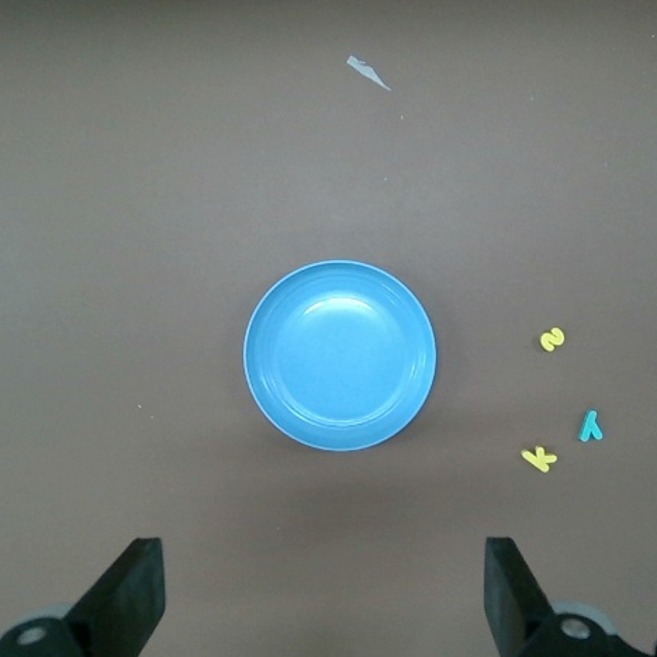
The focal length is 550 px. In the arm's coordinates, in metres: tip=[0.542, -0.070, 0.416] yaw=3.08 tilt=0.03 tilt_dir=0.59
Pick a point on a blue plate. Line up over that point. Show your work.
Blue plate: pixel (338, 345)
Spot straight below the gripper: (361, 359)
Offset right in the picture: about -0.024 m
Offset up in the picture: about 0.017 m
Picture right, in the arm's axes = (cos(yaw), sin(yaw)) = (cos(3.08), sin(3.08)) = (-0.998, 0.062)
Picture up, in the arm's axes = (-sin(yaw), cos(yaw)) = (-0.062, -0.998)
Move = offset right * picture right + offset up * picture up = -0.024 * (-0.998, 0.062) + 0.017 * (-0.062, -0.998) = (0.023, -0.018) m
Goal = tip + move = (0.542, -0.070) + (0.023, -0.018) = (0.565, -0.088) m
Distance to move = sqrt(0.023^2 + (-0.018)^2) = 0.029 m
Lined up before moving (within 0.02 m)? 0.029 >= 0.02, so no
